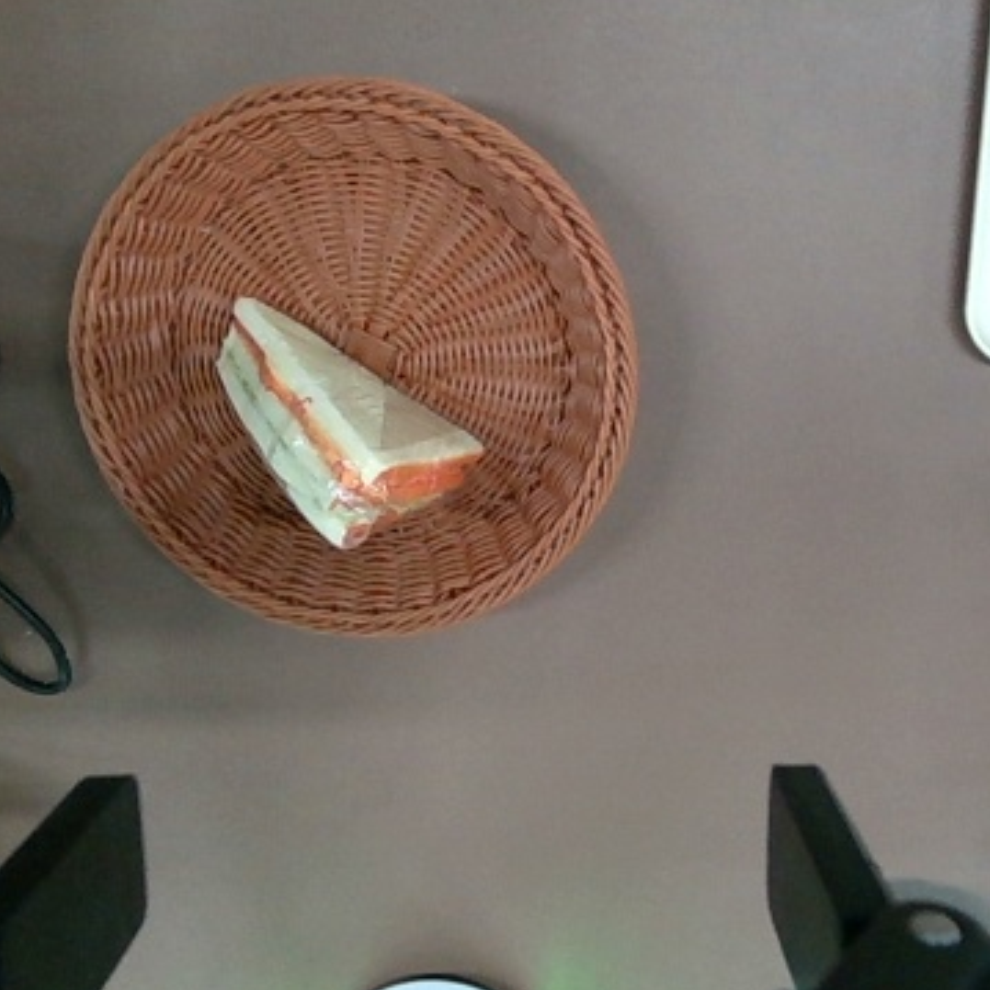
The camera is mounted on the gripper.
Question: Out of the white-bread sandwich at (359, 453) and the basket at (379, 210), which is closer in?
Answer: The white-bread sandwich.

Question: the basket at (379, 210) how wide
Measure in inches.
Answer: ~11.7 in.

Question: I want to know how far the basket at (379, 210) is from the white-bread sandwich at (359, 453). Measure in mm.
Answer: ~150 mm.

